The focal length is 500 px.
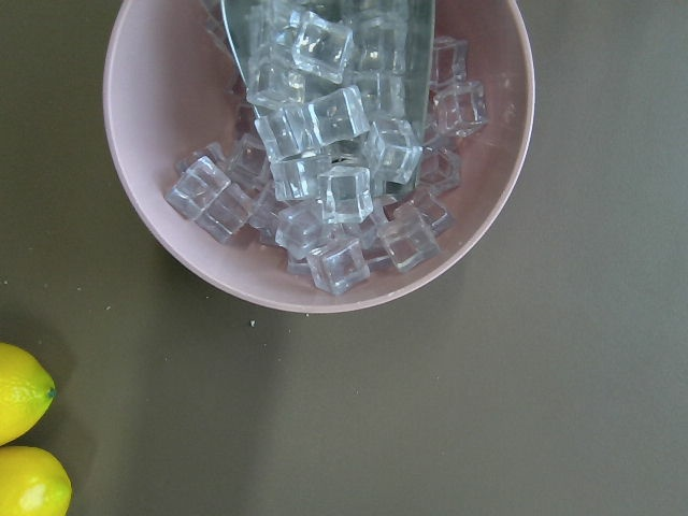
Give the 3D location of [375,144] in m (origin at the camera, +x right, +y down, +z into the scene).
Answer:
(0.014, -0.053, 0.236)

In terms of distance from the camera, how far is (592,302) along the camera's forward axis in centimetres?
32.7

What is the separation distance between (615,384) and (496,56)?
22.7 cm

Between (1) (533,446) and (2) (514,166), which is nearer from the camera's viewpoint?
(2) (514,166)

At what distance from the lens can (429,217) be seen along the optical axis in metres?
0.263

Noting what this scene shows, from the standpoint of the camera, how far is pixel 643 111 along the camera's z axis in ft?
1.045

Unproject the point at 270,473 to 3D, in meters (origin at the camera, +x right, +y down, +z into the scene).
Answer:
(-0.052, 0.150, 0.342)

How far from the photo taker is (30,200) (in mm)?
337

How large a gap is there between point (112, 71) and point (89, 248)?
14.7 centimetres

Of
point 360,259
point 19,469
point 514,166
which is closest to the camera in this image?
point 514,166

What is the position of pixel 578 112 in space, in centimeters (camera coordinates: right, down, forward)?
(15.0, -9.3, 32.0)

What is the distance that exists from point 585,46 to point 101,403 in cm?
40.1

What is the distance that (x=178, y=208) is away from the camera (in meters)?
0.264

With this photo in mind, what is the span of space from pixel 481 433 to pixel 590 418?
73mm

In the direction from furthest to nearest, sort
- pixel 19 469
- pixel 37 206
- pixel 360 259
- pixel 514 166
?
pixel 37 206 → pixel 19 469 → pixel 360 259 → pixel 514 166

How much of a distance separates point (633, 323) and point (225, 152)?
28.7 cm

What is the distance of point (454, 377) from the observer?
1.093ft

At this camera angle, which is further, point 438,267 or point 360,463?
point 360,463

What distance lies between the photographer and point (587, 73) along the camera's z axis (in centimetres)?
31.8

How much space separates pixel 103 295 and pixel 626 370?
1.162 ft

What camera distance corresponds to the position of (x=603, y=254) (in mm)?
325

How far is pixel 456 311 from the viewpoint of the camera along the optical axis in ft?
1.084

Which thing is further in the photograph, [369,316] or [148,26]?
[369,316]
